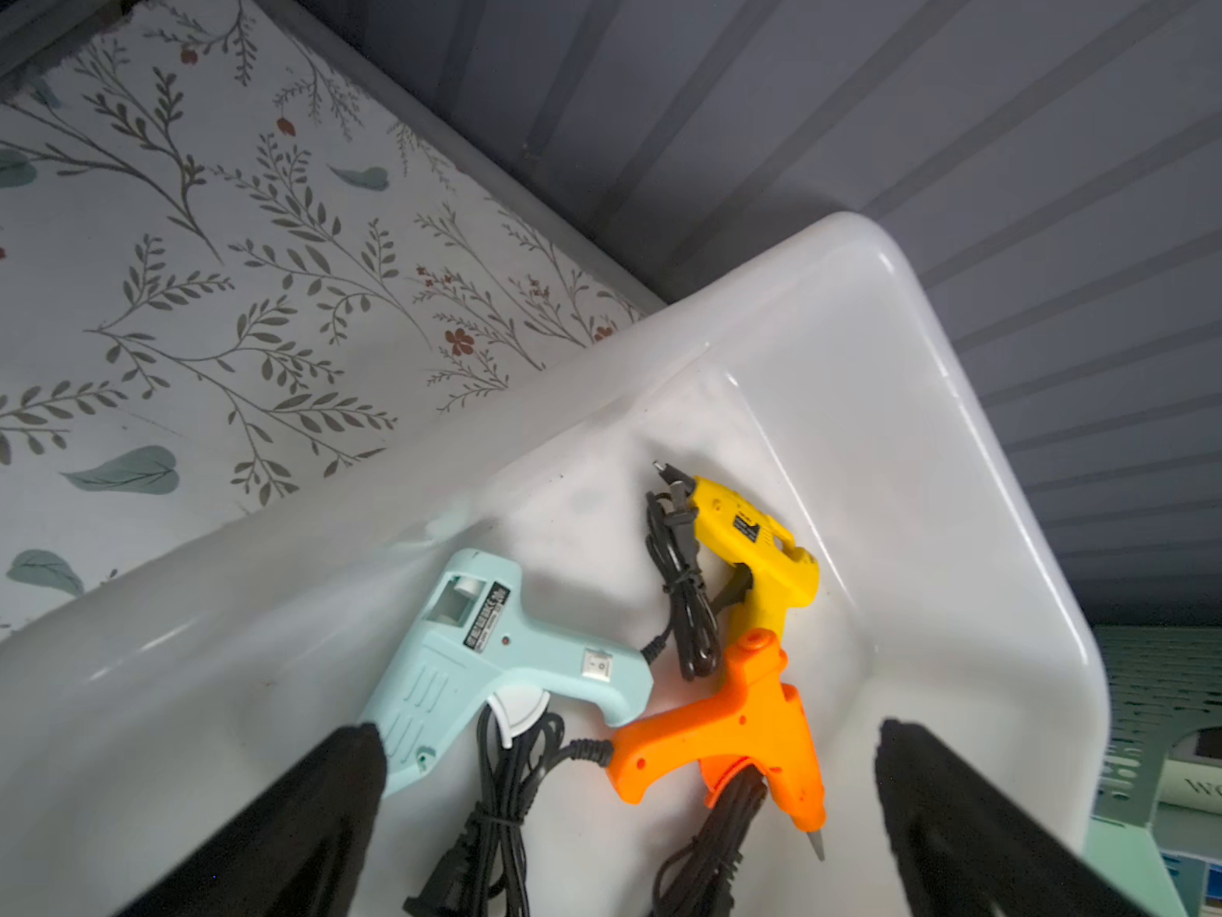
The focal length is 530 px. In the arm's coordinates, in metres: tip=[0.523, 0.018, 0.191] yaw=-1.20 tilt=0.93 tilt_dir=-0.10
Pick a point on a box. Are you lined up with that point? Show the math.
Box: pixel (884, 329)
Where the gripper would land if lowered vertically: (438, 693)
Gap right in the picture ≈ 0.197 m
Gap up in the picture ≈ 0.168 m
Picture right, in the arm's axes = (cos(yaw), sin(yaw)) = (cos(-1.20), sin(-1.20)) = (0.362, -0.932)
Picture up, in the arm's axes = (-sin(yaw), cos(yaw)) = (0.932, 0.362)
Move = gap right × picture right + gap up × picture up = 0.197 × (0.362, -0.932) + 0.168 × (0.932, 0.362) = (0.228, -0.123) m
Target = tip + move = (0.523, 0.018) + (0.228, -0.123) = (0.751, -0.105) m
Length of the move = √(0.228² + (-0.123)²) = 0.259 m
Lined up (within 0.02 m)? 0.259 ≥ 0.02, so no
